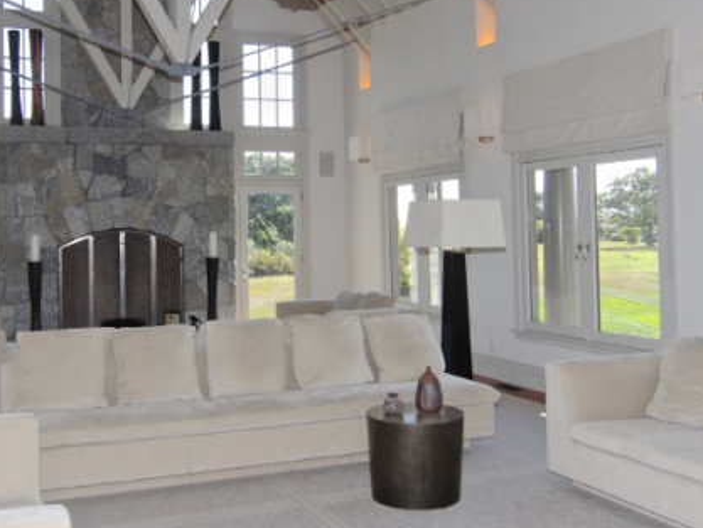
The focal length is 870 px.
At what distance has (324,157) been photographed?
10859 millimetres

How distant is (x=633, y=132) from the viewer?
6260mm

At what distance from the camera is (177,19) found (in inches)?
303

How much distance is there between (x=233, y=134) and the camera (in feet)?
32.3

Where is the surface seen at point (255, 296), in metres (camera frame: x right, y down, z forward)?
(-1.18, 0.39, 10.63)

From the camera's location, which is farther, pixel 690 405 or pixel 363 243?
pixel 363 243

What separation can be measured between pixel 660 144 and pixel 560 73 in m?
1.11

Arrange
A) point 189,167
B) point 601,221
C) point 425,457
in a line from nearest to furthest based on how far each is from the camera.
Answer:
1. point 425,457
2. point 601,221
3. point 189,167

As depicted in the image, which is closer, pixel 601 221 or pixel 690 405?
pixel 690 405

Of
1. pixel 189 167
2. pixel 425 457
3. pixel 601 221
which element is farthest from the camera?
pixel 189 167

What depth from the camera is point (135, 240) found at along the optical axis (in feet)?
31.0

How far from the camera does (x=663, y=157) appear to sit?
242 inches

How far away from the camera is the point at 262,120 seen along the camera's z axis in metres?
10.6

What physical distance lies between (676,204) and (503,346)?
2.38 m

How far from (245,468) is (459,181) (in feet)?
15.3

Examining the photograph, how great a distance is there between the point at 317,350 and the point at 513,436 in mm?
1466

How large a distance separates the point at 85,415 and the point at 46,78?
595 centimetres

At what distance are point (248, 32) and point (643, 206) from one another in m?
5.76

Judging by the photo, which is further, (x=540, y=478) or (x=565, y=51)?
(x=565, y=51)

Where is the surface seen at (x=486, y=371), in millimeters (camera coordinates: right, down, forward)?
(1230, 983, 8196)

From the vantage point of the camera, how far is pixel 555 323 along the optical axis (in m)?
7.38

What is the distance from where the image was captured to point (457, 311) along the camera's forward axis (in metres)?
5.90

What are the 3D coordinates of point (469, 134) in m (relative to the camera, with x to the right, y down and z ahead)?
(1.06, -1.18, 7.90)
